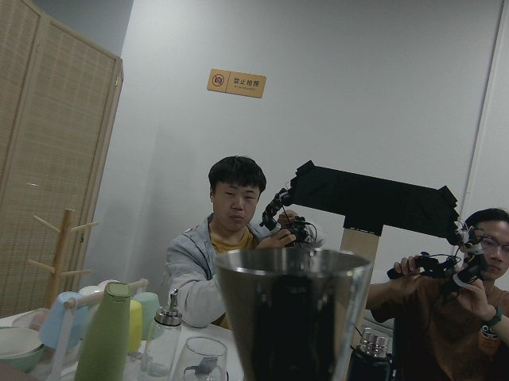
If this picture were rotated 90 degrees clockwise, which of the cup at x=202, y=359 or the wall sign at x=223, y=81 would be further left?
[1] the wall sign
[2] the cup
[2]
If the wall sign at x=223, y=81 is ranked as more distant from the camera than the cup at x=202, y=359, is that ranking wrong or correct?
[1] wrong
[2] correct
[2]
